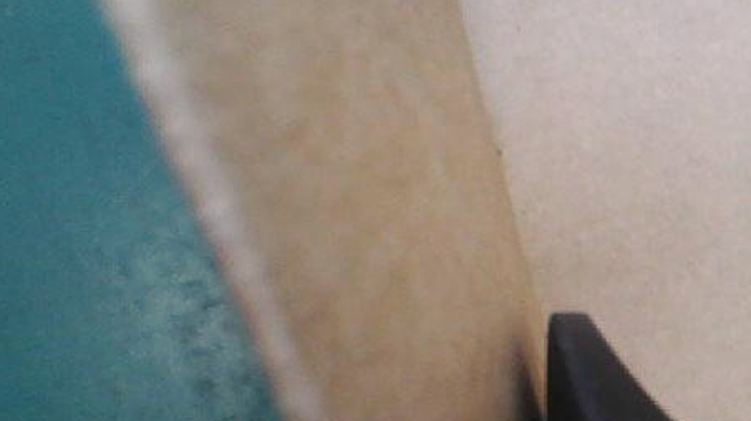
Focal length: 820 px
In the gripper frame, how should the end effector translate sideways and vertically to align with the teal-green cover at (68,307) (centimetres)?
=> Left 9.3 centimeters and down 2.1 centimeters.
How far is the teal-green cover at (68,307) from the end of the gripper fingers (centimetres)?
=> 11.2 centimeters.
